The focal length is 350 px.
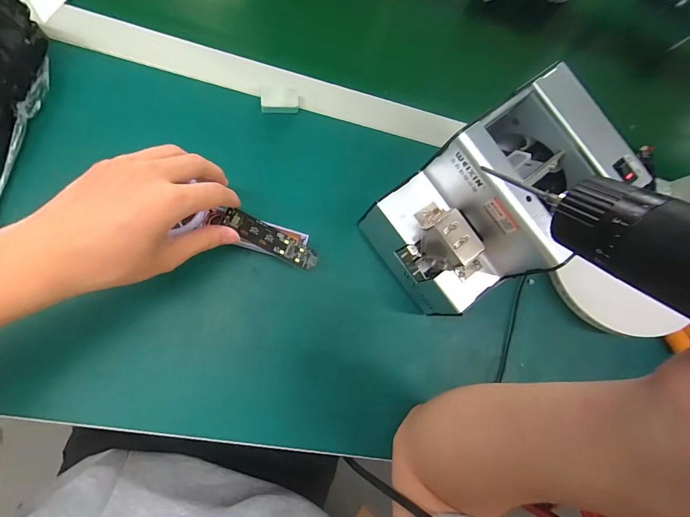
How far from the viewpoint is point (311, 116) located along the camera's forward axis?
38.0 cm

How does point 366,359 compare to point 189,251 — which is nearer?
point 189,251

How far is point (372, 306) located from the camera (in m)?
0.386

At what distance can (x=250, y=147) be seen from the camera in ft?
1.262

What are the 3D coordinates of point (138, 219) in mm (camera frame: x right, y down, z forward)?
(-134, -25, 229)

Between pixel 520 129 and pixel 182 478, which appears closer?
pixel 520 129

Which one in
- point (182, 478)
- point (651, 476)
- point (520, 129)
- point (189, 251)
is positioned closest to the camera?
point (651, 476)

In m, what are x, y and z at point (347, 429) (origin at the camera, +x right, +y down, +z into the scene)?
(0.002, 0.175, 0.359)

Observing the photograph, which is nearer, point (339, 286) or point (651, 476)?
point (651, 476)

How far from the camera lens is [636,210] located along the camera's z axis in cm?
12.8

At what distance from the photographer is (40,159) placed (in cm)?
33.3

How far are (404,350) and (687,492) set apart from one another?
10.78 inches

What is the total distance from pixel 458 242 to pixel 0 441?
1219 millimetres

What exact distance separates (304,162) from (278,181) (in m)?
0.036

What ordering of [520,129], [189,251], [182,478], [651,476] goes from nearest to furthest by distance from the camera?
[651,476]
[189,251]
[520,129]
[182,478]

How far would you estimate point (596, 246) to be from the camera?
0.138 meters

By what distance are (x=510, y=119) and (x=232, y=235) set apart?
0.264 m

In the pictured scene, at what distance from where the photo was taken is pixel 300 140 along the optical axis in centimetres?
38.3

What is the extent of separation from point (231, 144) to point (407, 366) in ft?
1.004

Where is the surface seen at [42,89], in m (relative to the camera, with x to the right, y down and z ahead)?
(-0.291, -0.163, 0.339)

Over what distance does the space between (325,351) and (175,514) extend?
194mm

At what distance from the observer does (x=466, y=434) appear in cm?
22.3

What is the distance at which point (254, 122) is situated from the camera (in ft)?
1.252
